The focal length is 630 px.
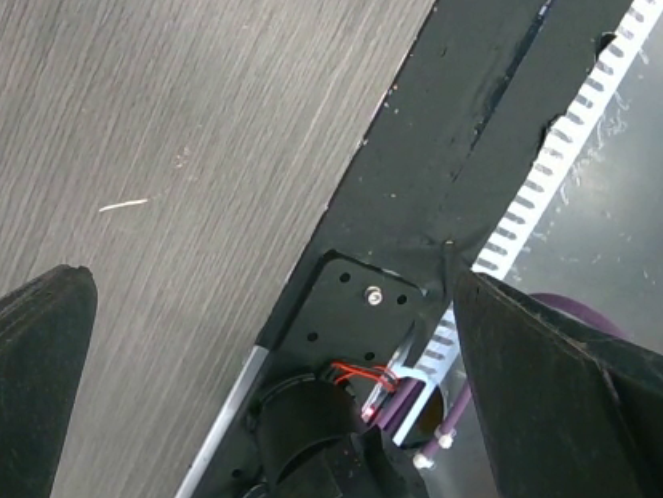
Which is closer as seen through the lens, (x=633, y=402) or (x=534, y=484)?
(x=633, y=402)

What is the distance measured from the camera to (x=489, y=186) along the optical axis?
37.0cm

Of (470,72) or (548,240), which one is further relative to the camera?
(548,240)

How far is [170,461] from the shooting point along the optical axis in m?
0.382

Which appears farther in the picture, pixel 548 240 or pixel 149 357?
pixel 548 240

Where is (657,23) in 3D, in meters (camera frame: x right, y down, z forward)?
(0.186, -0.129, 0.361)

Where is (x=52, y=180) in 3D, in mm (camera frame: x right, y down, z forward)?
(-136, -33, 296)

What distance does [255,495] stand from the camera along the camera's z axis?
400 mm

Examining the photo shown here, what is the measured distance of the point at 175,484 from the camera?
1.275 feet

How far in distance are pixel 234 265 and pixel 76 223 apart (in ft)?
0.282

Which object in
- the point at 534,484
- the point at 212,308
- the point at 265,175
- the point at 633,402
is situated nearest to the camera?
the point at 633,402

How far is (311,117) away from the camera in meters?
0.323

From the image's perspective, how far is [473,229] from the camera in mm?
377

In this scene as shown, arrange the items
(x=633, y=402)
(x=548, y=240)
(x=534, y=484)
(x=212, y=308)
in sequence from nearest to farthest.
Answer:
1. (x=633, y=402)
2. (x=534, y=484)
3. (x=212, y=308)
4. (x=548, y=240)

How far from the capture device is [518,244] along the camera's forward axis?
1.286 feet

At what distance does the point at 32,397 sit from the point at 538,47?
31.8 cm

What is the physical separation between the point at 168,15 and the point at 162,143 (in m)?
0.062

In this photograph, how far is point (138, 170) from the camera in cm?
30.7

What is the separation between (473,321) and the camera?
0.140 metres

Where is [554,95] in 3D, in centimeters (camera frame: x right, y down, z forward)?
(12.6, -8.7, 35.9)

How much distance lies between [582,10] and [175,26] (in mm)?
220

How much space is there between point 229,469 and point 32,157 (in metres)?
0.223

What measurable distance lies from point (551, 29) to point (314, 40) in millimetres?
134
